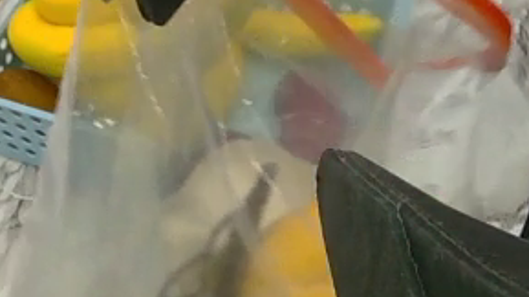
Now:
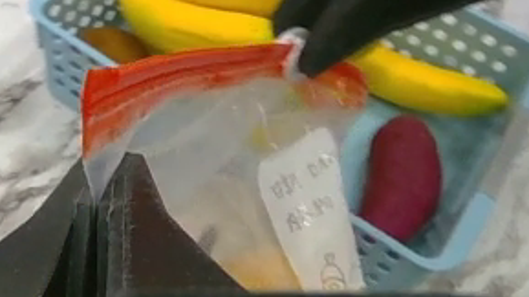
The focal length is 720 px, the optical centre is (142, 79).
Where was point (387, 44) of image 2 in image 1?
[267, 7]
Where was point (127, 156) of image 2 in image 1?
moved
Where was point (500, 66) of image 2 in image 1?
out of view
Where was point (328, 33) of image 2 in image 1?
moved
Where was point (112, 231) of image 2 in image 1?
on the gripper
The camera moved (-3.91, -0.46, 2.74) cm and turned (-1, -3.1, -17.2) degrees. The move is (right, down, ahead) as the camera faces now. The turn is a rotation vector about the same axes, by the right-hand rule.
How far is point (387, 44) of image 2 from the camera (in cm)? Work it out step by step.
Match in image 1: (267, 7)
Lens distortion: small
With the camera's turn undone = (267, 7) rotated by (1, 3.1, 17.2) degrees = (325, 40)
Parallax in x = 325 - 387 = -62 px
Pixels from centre = 325 - 142 = 183 px
Depth = (focal length * move right - pixels from centre * move ahead) / parallax = (720 * (-3.91) - 183 * 2.74) / (-62) = (-2815.2 - 501.42) / (-62) = -3316.62 / (-62) = 53.5 cm
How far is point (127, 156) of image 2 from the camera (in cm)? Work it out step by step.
Match in image 1: it moved, so can't triangulate
Depth ~ 13.9 cm
